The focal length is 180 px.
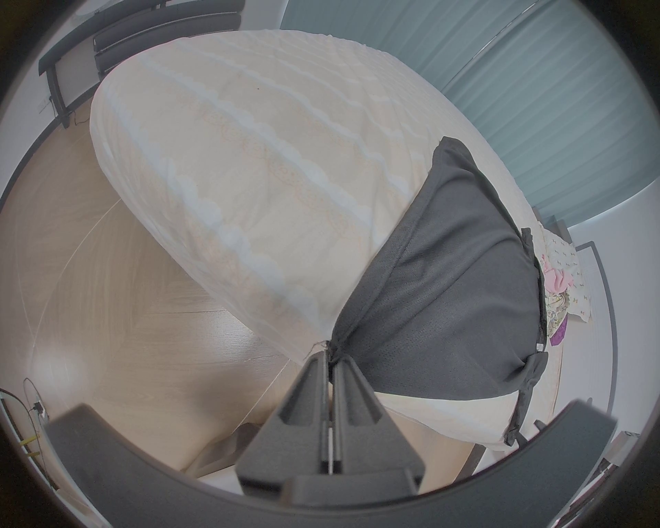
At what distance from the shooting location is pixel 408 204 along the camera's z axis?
0.524 feet

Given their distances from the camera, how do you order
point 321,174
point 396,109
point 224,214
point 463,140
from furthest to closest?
point 463,140 → point 396,109 → point 321,174 → point 224,214

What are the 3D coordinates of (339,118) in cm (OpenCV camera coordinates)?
(1.2, -16.3, 16.5)

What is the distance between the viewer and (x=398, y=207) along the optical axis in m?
0.153

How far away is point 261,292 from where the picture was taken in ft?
0.372

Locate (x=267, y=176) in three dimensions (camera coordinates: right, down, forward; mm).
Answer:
(-43, -60, 112)

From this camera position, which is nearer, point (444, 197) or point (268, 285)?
point (268, 285)

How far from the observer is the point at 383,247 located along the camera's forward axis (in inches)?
5.08

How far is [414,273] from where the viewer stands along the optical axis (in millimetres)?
133

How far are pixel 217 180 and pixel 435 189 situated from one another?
208mm

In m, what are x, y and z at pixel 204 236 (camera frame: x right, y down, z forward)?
(-0.085, -0.018, 0.106)

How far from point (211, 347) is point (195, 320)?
88mm

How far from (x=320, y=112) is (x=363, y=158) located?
0.076m

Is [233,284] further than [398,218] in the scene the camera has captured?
No

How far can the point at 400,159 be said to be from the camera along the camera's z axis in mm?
181

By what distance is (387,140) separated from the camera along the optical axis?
18.7 cm

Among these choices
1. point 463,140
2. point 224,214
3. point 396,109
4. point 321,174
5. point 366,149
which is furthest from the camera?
point 463,140

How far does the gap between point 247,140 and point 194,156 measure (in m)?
0.041

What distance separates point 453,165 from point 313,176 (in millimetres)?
239

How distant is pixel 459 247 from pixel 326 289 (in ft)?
0.481

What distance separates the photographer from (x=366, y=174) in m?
0.149

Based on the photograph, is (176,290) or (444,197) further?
(176,290)

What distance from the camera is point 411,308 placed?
0.125 metres
